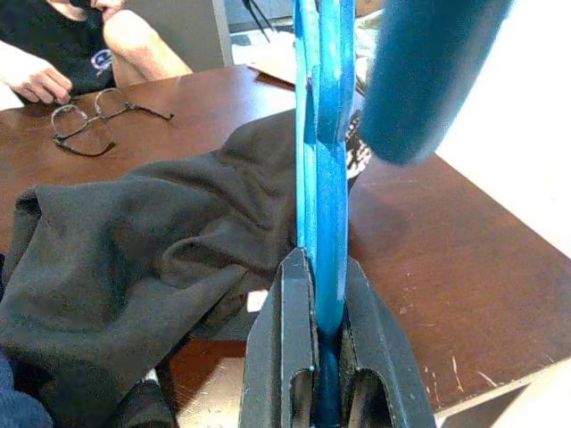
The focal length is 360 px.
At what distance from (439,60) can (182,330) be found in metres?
0.21

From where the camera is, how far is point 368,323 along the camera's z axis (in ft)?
0.24

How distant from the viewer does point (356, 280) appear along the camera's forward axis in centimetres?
8.6

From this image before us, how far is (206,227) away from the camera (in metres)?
0.28

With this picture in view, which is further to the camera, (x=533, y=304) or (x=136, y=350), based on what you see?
(x=533, y=304)

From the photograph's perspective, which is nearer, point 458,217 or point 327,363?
point 327,363

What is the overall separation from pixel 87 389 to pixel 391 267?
0.23m

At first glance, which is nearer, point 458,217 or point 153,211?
point 153,211

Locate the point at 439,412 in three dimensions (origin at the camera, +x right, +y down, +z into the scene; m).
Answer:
(0.093, 0.122, 0.216)

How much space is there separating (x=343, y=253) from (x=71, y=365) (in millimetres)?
178

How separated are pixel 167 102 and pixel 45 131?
183 mm

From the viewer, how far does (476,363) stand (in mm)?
233

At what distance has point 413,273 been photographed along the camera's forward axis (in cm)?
29.4

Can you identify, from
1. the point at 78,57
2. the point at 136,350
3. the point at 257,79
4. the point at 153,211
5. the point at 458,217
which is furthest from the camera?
the point at 78,57

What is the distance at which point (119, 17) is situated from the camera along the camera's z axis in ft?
2.15

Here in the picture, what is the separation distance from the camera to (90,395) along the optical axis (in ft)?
0.61

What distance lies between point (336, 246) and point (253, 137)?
0.856 feet

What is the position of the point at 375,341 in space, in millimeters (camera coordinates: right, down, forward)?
(17, 25, 69)

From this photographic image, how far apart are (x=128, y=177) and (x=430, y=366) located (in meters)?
0.27

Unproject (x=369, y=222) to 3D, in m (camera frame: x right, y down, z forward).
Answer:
(0.081, 0.012, 0.348)

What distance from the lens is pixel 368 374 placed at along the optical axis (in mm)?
64

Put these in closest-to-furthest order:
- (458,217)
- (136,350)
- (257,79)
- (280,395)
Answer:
(280,395) → (136,350) → (458,217) → (257,79)

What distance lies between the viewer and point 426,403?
0.06 m
